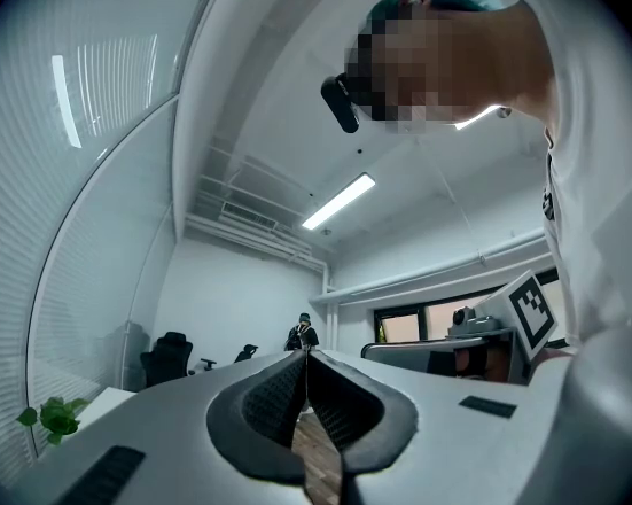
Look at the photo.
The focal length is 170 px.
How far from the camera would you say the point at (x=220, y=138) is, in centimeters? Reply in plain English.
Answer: From the lens, the point at (x=220, y=138) is about 198.4 centimeters away.
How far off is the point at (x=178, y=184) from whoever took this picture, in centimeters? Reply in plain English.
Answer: The depth of the point at (x=178, y=184) is 139.1 centimeters.
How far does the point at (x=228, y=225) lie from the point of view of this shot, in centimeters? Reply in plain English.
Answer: Seen from the camera, the point at (x=228, y=225) lies at a depth of 262.6 centimeters.
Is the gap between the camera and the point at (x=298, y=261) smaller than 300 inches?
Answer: yes
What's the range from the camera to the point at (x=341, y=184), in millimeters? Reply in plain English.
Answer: The point at (x=341, y=184) lies at roughly 2622 millimeters from the camera.
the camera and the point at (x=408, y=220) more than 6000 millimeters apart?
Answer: no
